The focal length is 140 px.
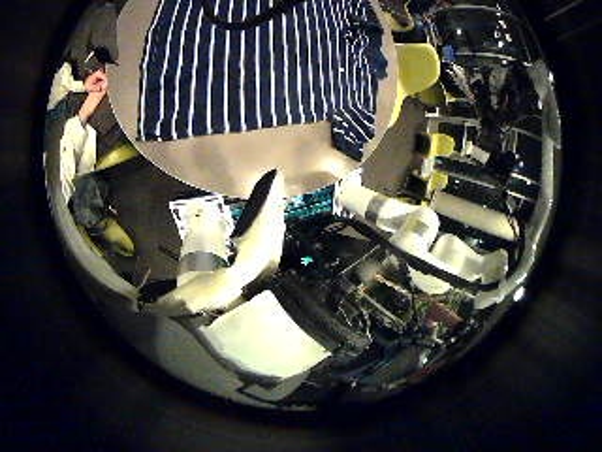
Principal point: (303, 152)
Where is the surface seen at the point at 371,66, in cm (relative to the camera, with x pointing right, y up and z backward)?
(19.6, 24.6, -34.5)

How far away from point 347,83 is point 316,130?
0.148 meters

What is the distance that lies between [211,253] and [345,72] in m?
0.480

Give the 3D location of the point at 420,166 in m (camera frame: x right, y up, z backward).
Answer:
(2.956, -0.359, -2.932)

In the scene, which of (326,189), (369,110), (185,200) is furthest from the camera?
(326,189)

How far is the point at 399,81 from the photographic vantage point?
1014mm

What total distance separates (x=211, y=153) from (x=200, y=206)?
0.142 m

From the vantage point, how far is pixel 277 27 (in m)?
0.218

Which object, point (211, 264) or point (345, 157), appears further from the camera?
point (345, 157)

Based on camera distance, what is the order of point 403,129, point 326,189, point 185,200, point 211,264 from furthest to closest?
1. point 403,129
2. point 326,189
3. point 185,200
4. point 211,264

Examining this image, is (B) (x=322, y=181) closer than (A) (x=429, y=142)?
Yes

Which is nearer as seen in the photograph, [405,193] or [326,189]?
[326,189]

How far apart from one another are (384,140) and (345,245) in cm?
178.0

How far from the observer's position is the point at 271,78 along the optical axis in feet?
0.800

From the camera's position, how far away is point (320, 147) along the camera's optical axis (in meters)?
0.332

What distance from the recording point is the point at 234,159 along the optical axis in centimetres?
23.9

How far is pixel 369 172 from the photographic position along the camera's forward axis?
1.737 metres

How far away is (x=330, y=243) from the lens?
411 millimetres

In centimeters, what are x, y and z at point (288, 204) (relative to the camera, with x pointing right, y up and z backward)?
(-4.2, -15.0, -39.6)

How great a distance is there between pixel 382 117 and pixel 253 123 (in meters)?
0.425

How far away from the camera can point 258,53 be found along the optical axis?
221 millimetres

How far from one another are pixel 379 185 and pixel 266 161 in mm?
2105

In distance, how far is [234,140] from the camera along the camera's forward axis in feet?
0.766
